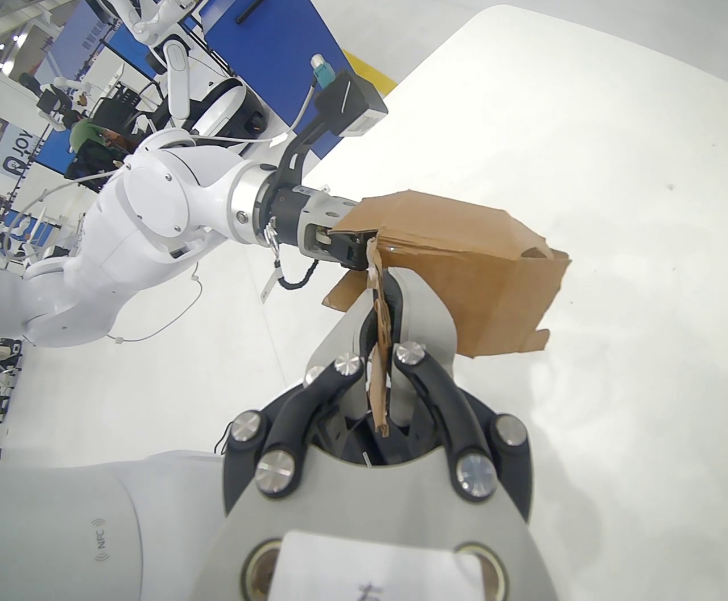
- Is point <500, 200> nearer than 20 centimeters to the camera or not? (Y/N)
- N
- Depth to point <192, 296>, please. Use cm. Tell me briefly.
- The distance from the camera to point <192, 296> is 195.2 centimeters.
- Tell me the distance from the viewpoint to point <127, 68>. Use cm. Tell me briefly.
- Along the camera's viewing axis, point <127, 68> is 348.3 centimeters out.
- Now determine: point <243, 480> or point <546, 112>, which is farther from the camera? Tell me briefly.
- Checking point <243, 480> against point <546, 112>, the farther from the camera turns out to be point <546, 112>.
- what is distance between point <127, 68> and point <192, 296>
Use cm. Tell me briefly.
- The direct distance between point <127, 68> and point <192, 296> works out to 420.1 centimeters.
